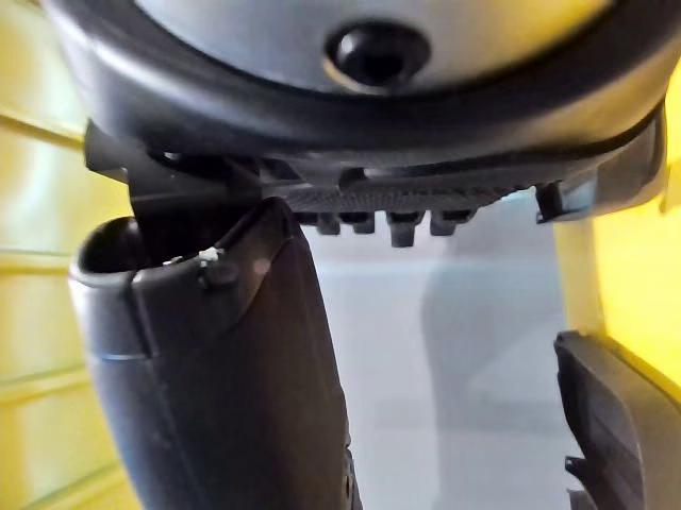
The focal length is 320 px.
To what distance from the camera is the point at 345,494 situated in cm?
8.4

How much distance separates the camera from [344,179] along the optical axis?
64 mm

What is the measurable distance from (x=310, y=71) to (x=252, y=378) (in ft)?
0.177

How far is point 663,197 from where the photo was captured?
2.92 inches

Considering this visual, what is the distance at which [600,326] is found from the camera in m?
0.102

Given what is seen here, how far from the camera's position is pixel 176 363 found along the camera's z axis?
56 millimetres

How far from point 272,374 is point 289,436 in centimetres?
1.5

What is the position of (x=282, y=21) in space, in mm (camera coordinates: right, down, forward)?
(-9, -32, 43)

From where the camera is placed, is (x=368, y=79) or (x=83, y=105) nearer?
(x=368, y=79)

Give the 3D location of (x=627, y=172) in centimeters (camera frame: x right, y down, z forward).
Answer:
(6.4, -2.0, 7.3)

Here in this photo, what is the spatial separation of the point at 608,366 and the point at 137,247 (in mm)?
113

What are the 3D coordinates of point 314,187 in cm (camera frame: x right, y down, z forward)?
(-0.7, -1.6, 6.9)

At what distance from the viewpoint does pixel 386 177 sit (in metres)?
0.062

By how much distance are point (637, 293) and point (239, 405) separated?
0.346ft

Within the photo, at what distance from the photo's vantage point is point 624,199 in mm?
75

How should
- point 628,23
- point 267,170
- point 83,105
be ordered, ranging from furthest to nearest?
point 83,105 → point 267,170 → point 628,23

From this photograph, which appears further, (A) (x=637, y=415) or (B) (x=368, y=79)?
(A) (x=637, y=415)

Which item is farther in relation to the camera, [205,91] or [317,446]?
[317,446]

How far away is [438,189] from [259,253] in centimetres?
3.8

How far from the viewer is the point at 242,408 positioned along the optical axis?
0.201ft

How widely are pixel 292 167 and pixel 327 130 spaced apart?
0.043 ft

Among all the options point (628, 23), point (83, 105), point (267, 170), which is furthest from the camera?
point (83, 105)

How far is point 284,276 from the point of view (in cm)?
6.7
